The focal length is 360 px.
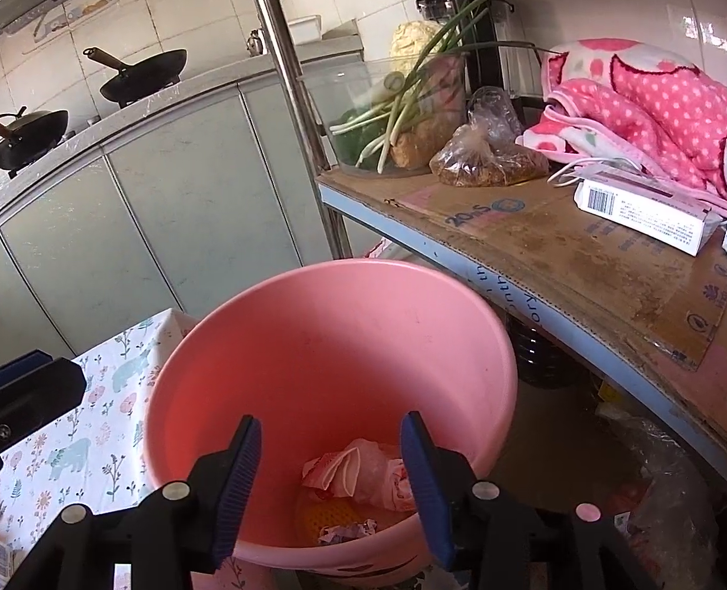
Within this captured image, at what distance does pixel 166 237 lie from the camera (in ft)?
2.900

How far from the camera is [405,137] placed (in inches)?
15.82

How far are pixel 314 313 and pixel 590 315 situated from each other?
20.9 cm

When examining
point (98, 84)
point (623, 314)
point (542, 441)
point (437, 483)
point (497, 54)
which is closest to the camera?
point (437, 483)

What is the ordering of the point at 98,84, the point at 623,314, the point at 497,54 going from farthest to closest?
the point at 98,84
the point at 497,54
the point at 623,314

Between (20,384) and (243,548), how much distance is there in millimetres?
106

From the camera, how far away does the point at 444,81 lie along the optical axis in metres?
0.379

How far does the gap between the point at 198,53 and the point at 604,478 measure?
1.737m

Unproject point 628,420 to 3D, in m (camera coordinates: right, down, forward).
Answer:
(0.328, 0.140, 0.334)

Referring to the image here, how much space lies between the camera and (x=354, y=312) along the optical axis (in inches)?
11.74

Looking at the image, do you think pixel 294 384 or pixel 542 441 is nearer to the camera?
pixel 294 384

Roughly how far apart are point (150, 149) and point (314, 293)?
789mm

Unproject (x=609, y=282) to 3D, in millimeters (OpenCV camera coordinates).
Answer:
(161, -12, 197)

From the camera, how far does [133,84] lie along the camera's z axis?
0.796 m

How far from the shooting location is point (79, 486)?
0.608 ft

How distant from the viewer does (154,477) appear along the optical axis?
145mm

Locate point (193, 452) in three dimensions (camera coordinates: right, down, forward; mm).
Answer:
(-111, 103, 204)

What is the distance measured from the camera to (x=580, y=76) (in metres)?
0.363

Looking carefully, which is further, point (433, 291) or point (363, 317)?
point (363, 317)

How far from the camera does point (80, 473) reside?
19.7 cm

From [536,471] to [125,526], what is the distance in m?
0.512

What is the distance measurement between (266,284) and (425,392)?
0.165m

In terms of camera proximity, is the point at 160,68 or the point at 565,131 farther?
the point at 160,68
